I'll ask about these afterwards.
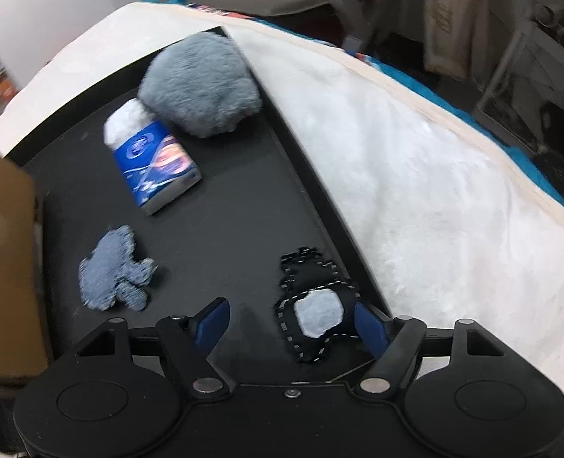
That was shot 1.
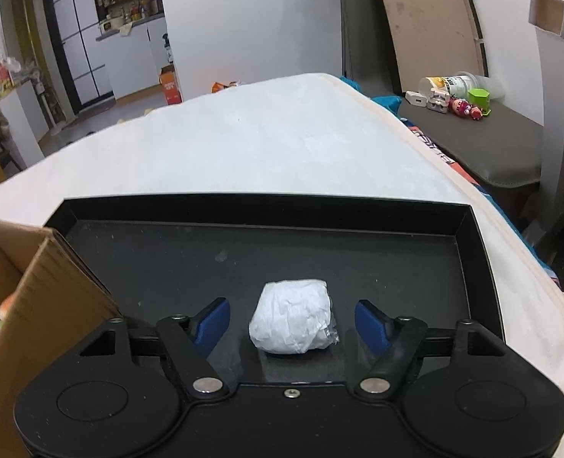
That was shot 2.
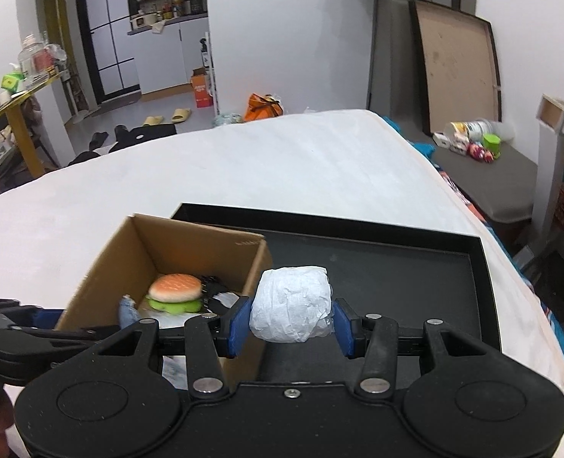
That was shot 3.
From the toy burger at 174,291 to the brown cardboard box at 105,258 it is seven centimetres.
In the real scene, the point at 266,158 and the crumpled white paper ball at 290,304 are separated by forty-two centimetres, point to point.
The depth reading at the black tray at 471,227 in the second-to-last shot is sixteen centimetres.
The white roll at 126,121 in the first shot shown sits twenty centimetres from the camera.
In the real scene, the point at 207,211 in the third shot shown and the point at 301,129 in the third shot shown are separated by thirty-two centimetres, point to point.
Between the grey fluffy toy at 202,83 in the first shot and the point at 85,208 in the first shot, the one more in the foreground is the grey fluffy toy at 202,83 in the first shot.
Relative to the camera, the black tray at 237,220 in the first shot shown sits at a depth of nineteen centimetres.
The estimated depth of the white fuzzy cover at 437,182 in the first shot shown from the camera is eighteen centimetres.
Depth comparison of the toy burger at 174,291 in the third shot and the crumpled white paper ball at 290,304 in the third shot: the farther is the toy burger.
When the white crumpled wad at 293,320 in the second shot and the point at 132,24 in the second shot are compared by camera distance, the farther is the point at 132,24 in the second shot.
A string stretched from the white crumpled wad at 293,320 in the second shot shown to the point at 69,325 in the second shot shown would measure twelve centimetres.
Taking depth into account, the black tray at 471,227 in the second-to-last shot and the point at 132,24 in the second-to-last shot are two hundred sixty-six centimetres apart.
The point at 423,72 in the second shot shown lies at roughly fifty centimetres from the camera.
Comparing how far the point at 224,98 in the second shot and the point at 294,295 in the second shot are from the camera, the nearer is the point at 294,295 in the second shot.
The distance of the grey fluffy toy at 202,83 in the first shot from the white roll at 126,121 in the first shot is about eight centimetres.
